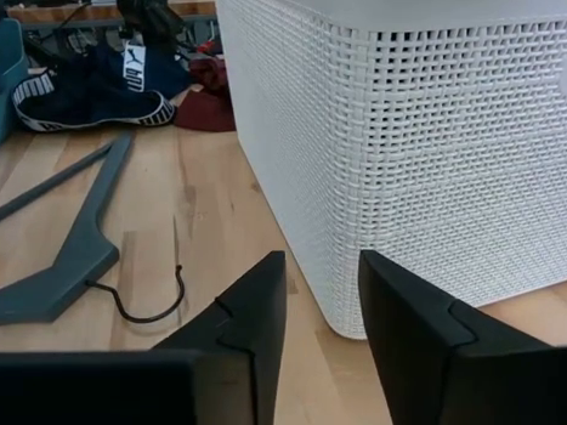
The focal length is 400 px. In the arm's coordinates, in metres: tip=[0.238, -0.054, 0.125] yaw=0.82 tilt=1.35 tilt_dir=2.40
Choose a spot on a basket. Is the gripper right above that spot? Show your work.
Basket: pixel (444, 157)
Going straight down, the gripper lands: below the picture
Gap right in the picture ≈ 0.057 m
Gap up in the picture ≈ 0.082 m
Picture right, in the arm's axes = (cos(yaw), sin(yaw)) = (cos(0.82), sin(0.82)) = (0.682, 0.731)
Picture up, in the arm's axes = (-sin(yaw), cos(yaw)) = (-0.731, 0.682)
Move = gap right * picture right + gap up * picture up = 0.057 * (0.682, 0.731) + 0.082 * (-0.731, 0.682) = (-0.021, 0.098) m
Goal = tip + move = (0.238, -0.054) + (-0.021, 0.098) = (0.217, 0.044) m
Length of the move = sqrt((-0.021)^2 + 0.098^2) = 0.100 m
Lined up (within 0.02 m)? 0.100 >= 0.02, so no
